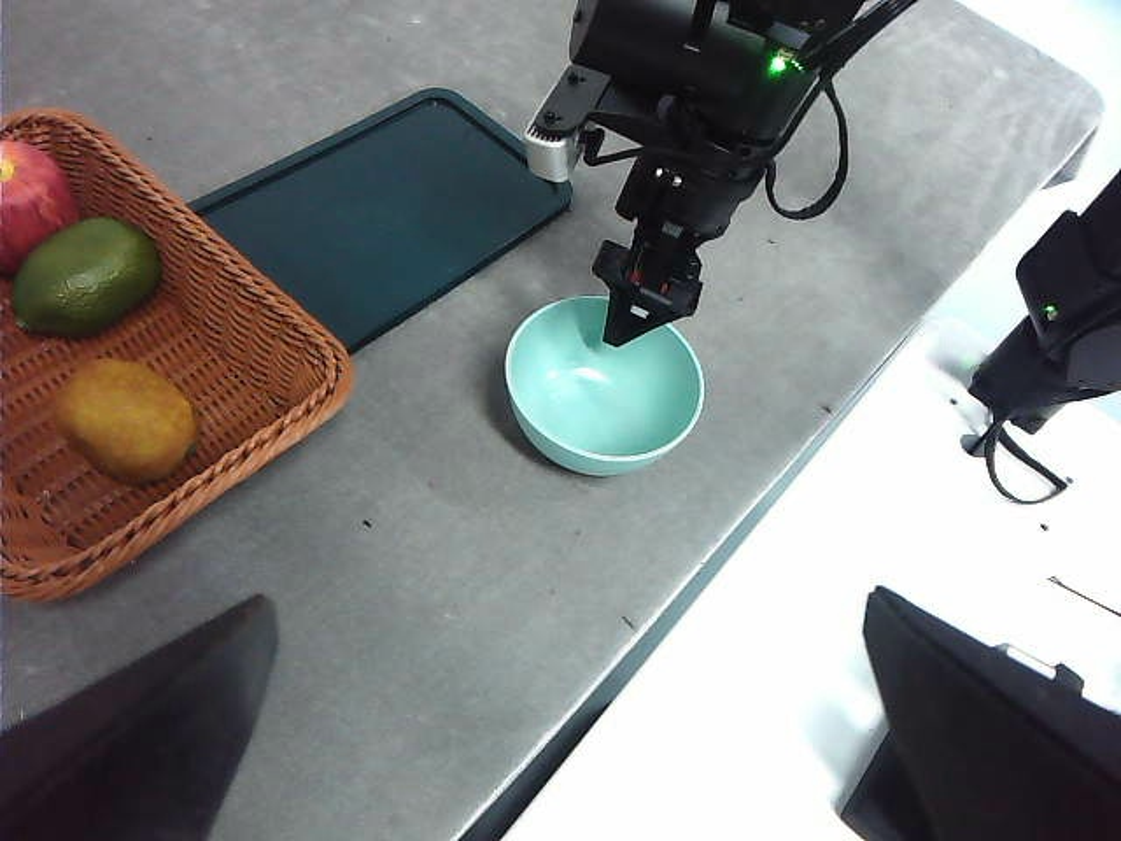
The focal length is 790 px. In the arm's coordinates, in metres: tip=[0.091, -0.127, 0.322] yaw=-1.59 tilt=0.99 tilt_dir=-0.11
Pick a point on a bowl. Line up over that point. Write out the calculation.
Bowl: at (605, 395)
Going straight down, the gripper lands: below the image
Gap right in the image ≈ 0.058 m
Gap up in the image ≈ 0.268 m
Image right, in the arm's axes = (cos(yaw), sin(yaw)) = (cos(-1.59), sin(-1.59)) = (-0.019, -1.000)
Image up, in the arm's axes = (-sin(yaw), cos(yaw)) = (1.000, -0.019)
Move = gap right × image right + gap up × image up = 0.058 × (-0.019, -1.000) + 0.268 × (1.000, -0.019) = (0.267, -0.063) m
Goal = tip + move = (0.091, -0.127) + (0.267, -0.063) = (0.358, -0.190) m
Length of the move = √(0.267² + (-0.063)²) = 0.274 m
Already lined up (within 0.02 m)? 0.274 ≥ 0.02, so no
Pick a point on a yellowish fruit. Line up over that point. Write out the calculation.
Yellowish fruit: at (123, 419)
Going straight down, the gripper lands: below the image
Gap right in the image ≈ -0.198 m
Gap up in the image ≈ 0.188 m
Image right, in the arm's axes = (cos(yaw), sin(yaw)) = (cos(-1.59), sin(-1.59)) = (-0.019, -1.000)
Image up, in the arm's axes = (-sin(yaw), cos(yaw)) = (1.000, -0.019)
Move = gap right × image right + gap up × image up = -0.198 × (-0.019, -1.000) + 0.188 × (1.000, -0.019) = (0.192, 0.194) m
Goal = tip + move = (0.091, -0.127) + (0.192, 0.194) = (0.283, 0.067) m
Length of the move = √(0.192² + 0.194²) = 0.273 m
Already lined up (within 0.02 m)? 0.273 ≥ 0.02, so no
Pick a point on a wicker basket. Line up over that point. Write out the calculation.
Wicker basket: at (265, 368)
Going straight down, the gripper lands: below the image
Gap right in the image ≈ -0.147 m
Gap up in the image ≈ 0.247 m
Image right, in the arm's axes = (cos(yaw), sin(yaw)) = (cos(-1.59), sin(-1.59)) = (-0.019, -1.000)
Image up, in the arm's axes = (-sin(yaw), cos(yaw)) = (1.000, -0.019)
Move = gap right × image right + gap up × image up = -0.147 × (-0.019, -1.000) + 0.247 × (1.000, -0.019) = (0.250, 0.142) m
Goal = tip + move = (0.091, -0.127) + (0.250, 0.142) = (0.341, 0.015) m
Length of the move = √(0.250² + 0.142²) = 0.288 m
Already lined up (within 0.02 m)? 0.288 ≥ 0.02, so no
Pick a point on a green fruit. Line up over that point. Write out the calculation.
Green fruit: at (86, 274)
Going straight down, the gripper lands: below the image
Gap right in the image ≈ -0.241 m
Gap up in the image ≈ 0.276 m
Image right, in the arm's axes = (cos(yaw), sin(yaw)) = (cos(-1.59), sin(-1.59)) = (-0.019, -1.000)
Image up, in the arm's axes = (-sin(yaw), cos(yaw)) = (1.000, -0.019)
Move = gap right × image right + gap up × image up = -0.241 × (-0.019, -1.000) + 0.276 × (1.000, -0.019) = (0.281, 0.236) m
Goal = tip + move = (0.091, -0.127) + (0.281, 0.236) = (0.372, 0.109) m
Length of the move = √(0.281² + 0.236²) = 0.367 m
Already lined up (within 0.02 m)? 0.367 ≥ 0.02, so no
